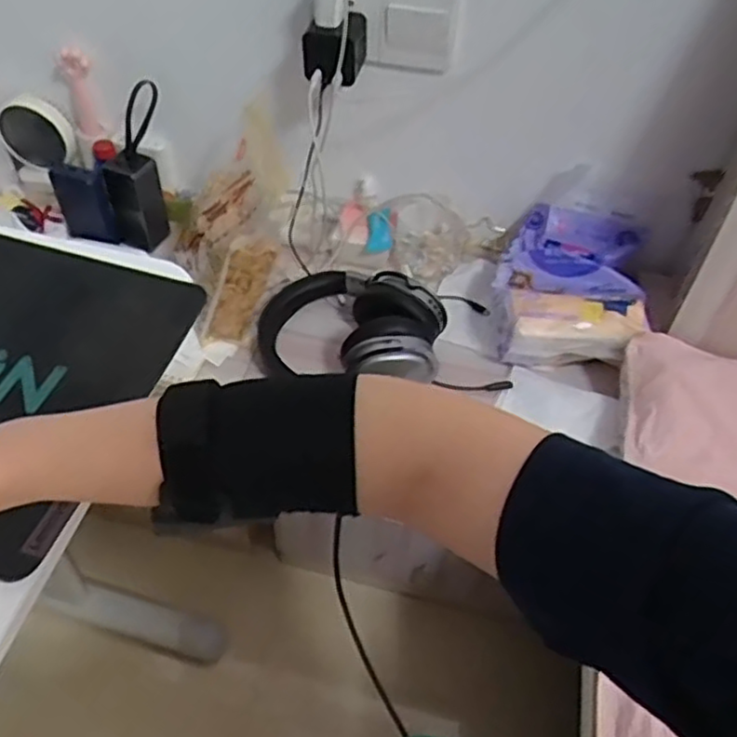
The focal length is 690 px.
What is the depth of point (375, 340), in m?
0.79
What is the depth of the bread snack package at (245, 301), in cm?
79.6
